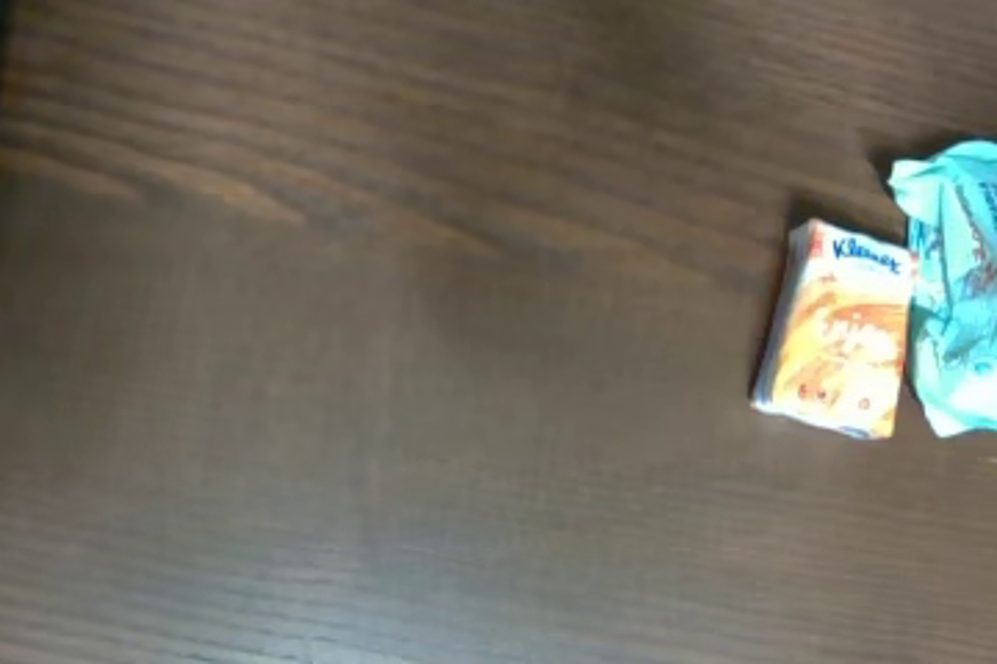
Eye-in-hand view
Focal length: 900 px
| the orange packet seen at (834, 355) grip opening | 5 centimeters. |
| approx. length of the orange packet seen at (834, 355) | 7 centimeters. |
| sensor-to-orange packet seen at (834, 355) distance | 33 centimeters. |
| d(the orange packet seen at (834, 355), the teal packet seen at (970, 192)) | 8 centimeters. |
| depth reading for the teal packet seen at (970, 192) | 34 centimeters. |
